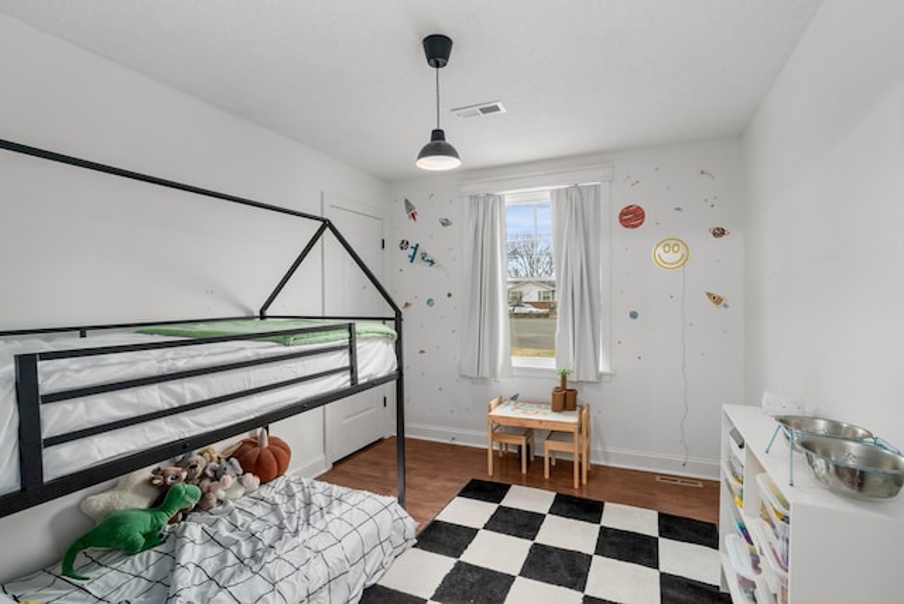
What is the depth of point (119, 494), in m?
2.053
